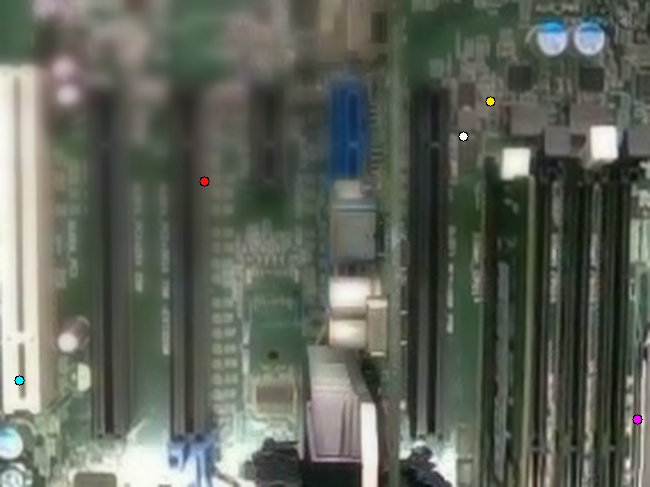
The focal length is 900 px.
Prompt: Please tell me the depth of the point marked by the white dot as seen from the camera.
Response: 23.3 centimeters

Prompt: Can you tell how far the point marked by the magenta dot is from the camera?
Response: 24.2 centimeters

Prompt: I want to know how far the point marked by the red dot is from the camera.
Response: 23.1 centimeters

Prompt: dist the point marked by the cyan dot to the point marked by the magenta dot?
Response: 16.0 centimeters

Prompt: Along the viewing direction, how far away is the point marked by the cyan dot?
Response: 22.4 centimeters

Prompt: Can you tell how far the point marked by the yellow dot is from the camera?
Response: 23.2 centimeters

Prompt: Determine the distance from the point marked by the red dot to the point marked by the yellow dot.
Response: 7.6 centimeters

